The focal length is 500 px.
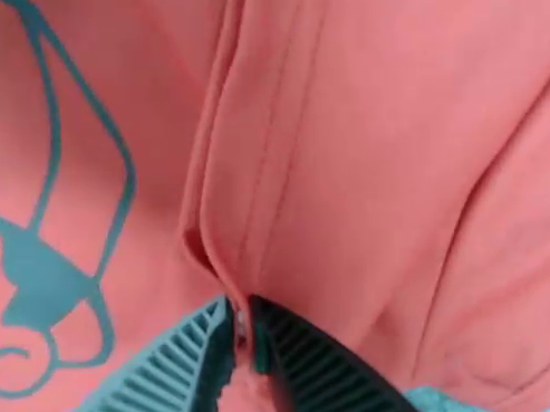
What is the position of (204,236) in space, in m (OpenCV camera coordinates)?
(-0.018, 0.008, 0.128)

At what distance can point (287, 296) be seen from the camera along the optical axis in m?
0.135

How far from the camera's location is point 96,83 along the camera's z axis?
0.384 feet

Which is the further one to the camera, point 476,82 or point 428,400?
point 428,400

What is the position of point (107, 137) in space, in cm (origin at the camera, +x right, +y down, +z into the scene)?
(-4.0, -1.6, 12.2)

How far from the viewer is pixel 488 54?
117 mm

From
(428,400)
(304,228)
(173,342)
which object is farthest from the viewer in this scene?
(428,400)

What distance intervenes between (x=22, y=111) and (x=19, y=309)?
0.053m

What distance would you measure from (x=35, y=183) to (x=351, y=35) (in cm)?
8.2

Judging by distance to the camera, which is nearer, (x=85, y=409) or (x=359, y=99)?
(x=85, y=409)

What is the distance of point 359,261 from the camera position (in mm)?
133

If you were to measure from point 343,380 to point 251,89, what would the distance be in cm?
6.7

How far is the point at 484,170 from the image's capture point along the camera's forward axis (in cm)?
12.8

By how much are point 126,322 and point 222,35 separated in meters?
0.079

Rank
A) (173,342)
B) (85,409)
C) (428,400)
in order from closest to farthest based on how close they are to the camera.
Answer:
(85,409) < (173,342) < (428,400)

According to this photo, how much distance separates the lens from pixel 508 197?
130mm

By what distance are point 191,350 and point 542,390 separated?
0.366ft

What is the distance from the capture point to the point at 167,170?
12.6 centimetres

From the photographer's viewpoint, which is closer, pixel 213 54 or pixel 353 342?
pixel 213 54

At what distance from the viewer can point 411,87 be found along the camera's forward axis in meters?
0.118

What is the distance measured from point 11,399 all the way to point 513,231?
146mm

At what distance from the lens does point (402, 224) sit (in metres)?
0.130

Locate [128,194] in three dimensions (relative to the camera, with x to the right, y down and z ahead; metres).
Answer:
(-0.037, -0.003, 0.127)
